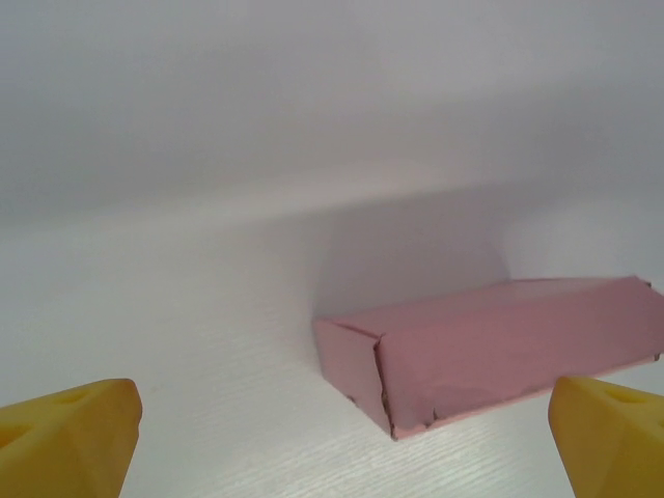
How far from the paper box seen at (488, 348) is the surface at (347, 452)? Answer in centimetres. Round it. about 14 centimetres
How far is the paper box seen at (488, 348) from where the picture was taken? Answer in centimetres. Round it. about 16 centimetres
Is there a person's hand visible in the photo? No, there isn't.
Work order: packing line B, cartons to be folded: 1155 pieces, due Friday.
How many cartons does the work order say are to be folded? The work order calls for 1155 pieces.
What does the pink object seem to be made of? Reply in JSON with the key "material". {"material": "paper or cardboard"}
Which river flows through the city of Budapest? The Danube
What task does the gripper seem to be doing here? Approaching a pink box, perhaps to grasp it
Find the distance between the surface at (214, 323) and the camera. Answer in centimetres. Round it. about 24 centimetres
